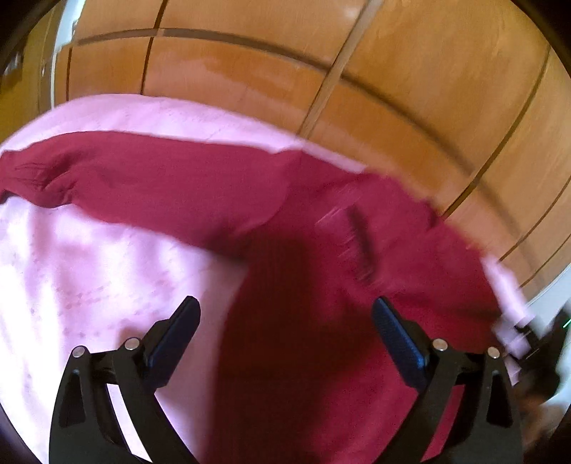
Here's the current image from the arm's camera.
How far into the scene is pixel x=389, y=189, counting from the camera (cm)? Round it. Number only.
25
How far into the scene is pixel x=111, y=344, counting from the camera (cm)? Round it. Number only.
9
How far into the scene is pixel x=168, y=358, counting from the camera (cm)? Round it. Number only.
7
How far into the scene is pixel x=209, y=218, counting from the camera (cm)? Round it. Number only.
16
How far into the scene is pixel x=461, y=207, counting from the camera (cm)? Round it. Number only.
38
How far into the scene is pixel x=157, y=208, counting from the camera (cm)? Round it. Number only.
14
